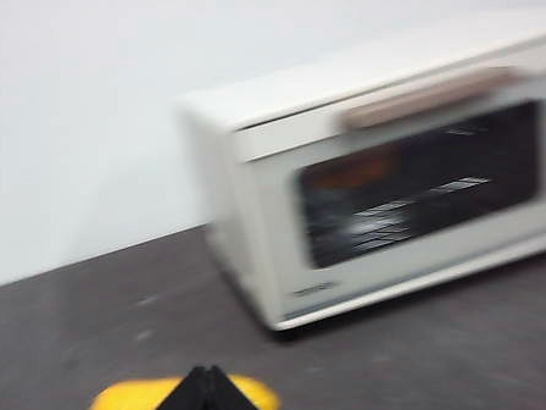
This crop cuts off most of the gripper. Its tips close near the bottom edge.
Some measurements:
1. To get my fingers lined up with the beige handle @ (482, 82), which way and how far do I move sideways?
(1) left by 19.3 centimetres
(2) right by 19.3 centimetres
(2) right by 19.3 centimetres
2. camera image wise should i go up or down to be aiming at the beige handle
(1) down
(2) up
(2) up
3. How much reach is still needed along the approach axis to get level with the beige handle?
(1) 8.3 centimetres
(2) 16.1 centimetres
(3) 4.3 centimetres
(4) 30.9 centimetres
(4) 30.9 centimetres
